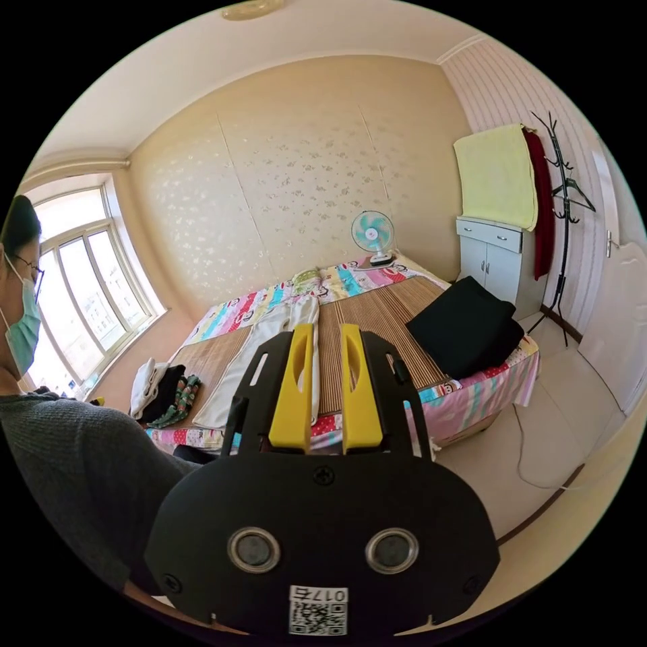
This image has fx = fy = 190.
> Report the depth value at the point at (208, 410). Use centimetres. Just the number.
70
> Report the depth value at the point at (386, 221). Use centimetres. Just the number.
133
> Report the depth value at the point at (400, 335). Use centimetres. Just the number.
78
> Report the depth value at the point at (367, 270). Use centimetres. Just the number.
154
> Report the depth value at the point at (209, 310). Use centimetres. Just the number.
207
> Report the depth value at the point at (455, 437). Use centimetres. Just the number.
67
